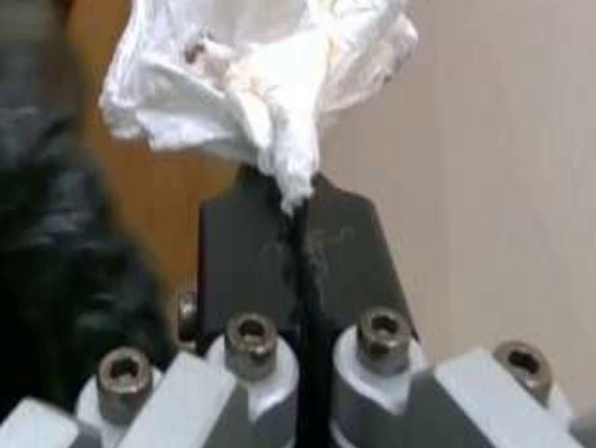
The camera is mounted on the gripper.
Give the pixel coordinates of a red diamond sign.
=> I don't see a red diamond sign.
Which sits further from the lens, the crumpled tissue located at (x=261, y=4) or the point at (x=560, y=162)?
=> The point at (x=560, y=162) is farther.
